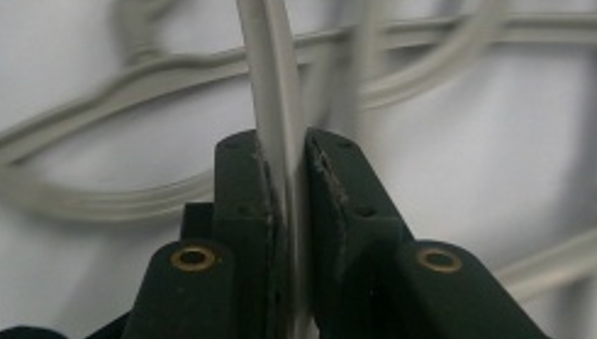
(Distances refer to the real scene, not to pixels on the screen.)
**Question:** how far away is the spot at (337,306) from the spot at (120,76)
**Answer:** approximately 120 mm

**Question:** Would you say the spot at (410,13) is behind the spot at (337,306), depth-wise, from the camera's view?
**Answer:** yep

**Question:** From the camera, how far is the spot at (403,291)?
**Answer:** approximately 68 mm

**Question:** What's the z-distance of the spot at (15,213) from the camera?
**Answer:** approximately 162 mm

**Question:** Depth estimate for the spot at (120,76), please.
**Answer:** approximately 167 mm

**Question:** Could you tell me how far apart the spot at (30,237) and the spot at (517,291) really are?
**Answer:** approximately 144 mm

